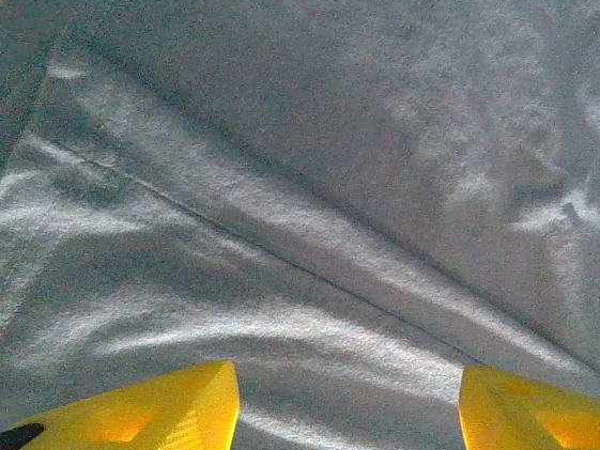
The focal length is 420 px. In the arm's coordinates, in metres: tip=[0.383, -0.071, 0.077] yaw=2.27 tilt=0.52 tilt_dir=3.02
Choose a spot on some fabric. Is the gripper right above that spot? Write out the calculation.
Fabric: pixel (357, 190)
Spot straight below the gripper: (280, 306)
Error right in the image ≈ 0.030 m
Error up in the image ≈ 0.042 m
Image right, in the arm's axes = (cos(yaw), sin(yaw)) = (cos(2.27), sin(2.27)) = (-0.644, 0.765)
Image up, in the arm's axes = (-sin(yaw), cos(yaw)) = (-0.765, -0.644)
Move = error right × image right + error up × image up = 0.030 × (-0.644, 0.765) + 0.042 × (-0.765, -0.644) = (-0.051, -0.004) m
Goal = tip + move = (0.383, -0.071) + (-0.051, -0.004) = (0.332, -0.075) m
Length of the move = √((-0.051)² + (-0.004)²) = 0.051 m
Lined up (within 0.02 m)? 0.051 ≥ 0.02, so no
